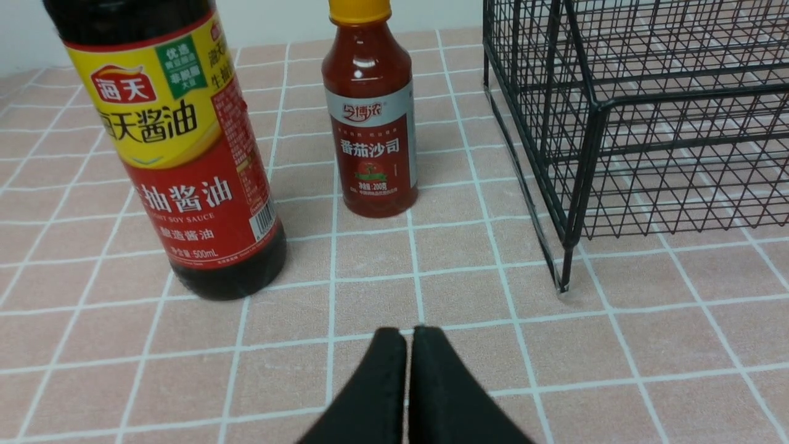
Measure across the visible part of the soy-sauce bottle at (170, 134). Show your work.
Actual size ≈ 5.9 cm
Opposite edges: (120, 160), (243, 99)
Size in pixels = √((243 − 120)² + (160 − 99)²) = 137 px
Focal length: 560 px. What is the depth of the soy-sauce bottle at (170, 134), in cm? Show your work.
Distance from the camera = focal length × actual size / size in pixels = 560 × 5.9 / 137 = 24.1 cm
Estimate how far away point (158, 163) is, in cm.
23.7
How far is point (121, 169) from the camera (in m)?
0.41
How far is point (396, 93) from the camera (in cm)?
29.9
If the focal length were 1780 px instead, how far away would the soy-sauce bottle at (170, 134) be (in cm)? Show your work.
Distance from the camera = focal length × actual size / size in pixels = 1780 × 5.9 / 137 = 76.7 cm
